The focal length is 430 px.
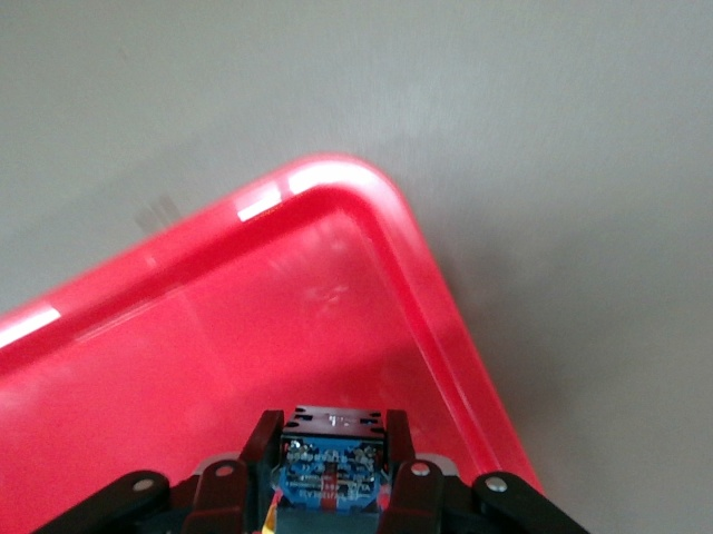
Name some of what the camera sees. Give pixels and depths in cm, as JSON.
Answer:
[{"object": "red tray", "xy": [335, 184], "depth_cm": 18.9}]

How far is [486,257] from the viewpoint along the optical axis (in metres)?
0.211

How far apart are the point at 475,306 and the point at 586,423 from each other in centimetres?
8.4

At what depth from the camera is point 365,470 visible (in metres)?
0.133

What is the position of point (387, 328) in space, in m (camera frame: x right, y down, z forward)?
(0.014, 0.029, 0.217)

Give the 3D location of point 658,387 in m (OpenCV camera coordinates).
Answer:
(0.150, 0.058, 0.214)

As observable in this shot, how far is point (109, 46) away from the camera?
8.23 inches

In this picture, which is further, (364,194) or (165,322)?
(165,322)

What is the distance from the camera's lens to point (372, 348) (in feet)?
0.717

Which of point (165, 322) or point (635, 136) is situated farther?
point (165, 322)

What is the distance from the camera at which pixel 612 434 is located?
21.9cm

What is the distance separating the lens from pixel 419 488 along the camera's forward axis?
10.8cm

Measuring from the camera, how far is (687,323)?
20.9 centimetres

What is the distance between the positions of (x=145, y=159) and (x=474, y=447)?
22.2cm

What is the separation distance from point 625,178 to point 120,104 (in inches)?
9.74

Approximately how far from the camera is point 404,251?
190 mm

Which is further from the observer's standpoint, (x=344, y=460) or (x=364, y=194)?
(x=364, y=194)

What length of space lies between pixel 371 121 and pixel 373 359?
0.385 feet
